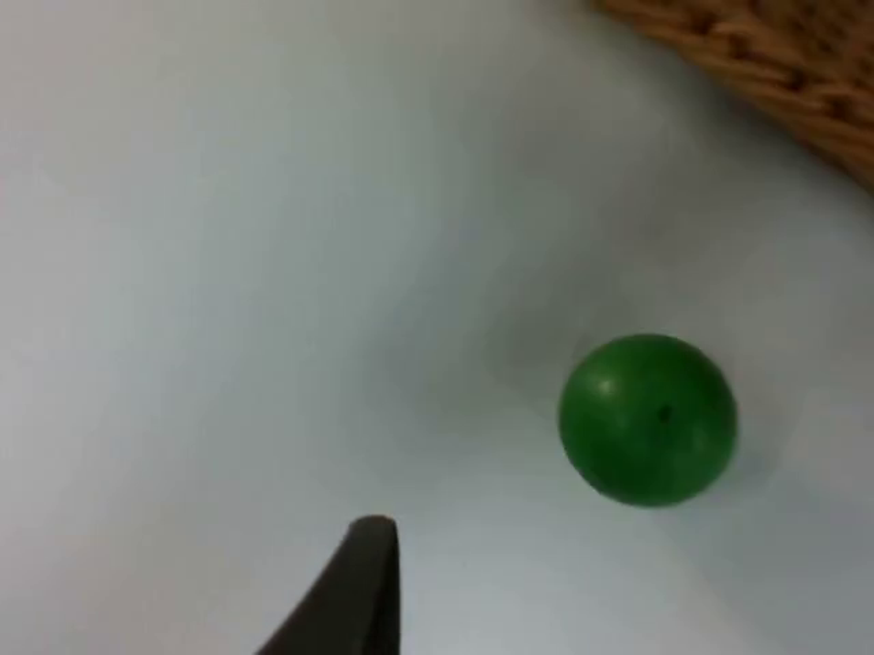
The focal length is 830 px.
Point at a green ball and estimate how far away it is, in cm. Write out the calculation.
Location: (647, 410)
Endpoints: (559, 420), (736, 420)
Span in pixels = 736 - 559 = 177 px
Actual span ≈ 4.2 cm
Distance = focal length · actual span / span in pixels = 830 · 4.2 / 177 = 19.7 cm
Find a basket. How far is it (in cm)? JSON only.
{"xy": [796, 57], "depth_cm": 18.8}
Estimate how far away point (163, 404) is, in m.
0.242
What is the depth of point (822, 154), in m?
0.239
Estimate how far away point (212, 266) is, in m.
0.247
